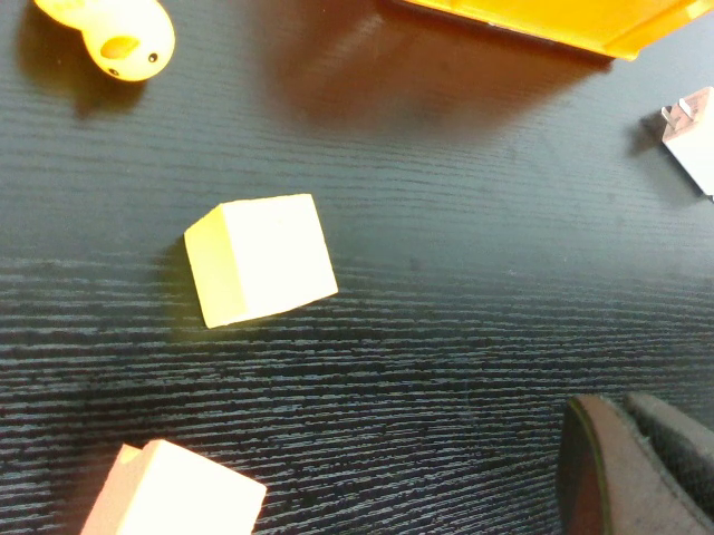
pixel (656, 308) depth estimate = 41.6 cm
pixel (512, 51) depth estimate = 40.2 cm
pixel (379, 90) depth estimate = 33.1 cm
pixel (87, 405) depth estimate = 21.8 cm
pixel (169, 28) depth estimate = 23.9 cm
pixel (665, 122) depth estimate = 48.4 cm
